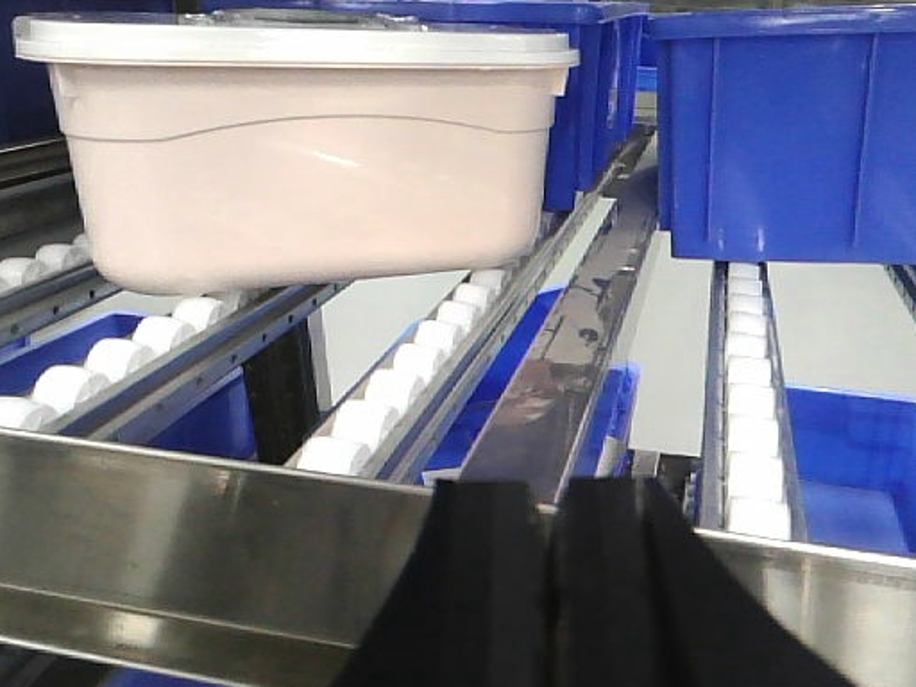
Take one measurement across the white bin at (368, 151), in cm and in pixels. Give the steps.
Real size: about 26.6 cm
Edge pixels: (71, 155), (544, 150)
Size in the image = sqrt((544 - 71)^2 + (155 - 150)^2) = 473 px
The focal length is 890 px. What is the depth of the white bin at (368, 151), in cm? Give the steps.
Distance = focal length * real size / size in the image = 890 * 26.6 / 473 = 50.1 cm
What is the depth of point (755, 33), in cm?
58.3
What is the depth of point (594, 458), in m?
0.34
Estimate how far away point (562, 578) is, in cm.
9.5
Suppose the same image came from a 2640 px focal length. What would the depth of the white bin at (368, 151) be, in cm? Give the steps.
Distance = focal length * real size / size in the image = 2640 * 26.6 / 473 = 148.5 cm
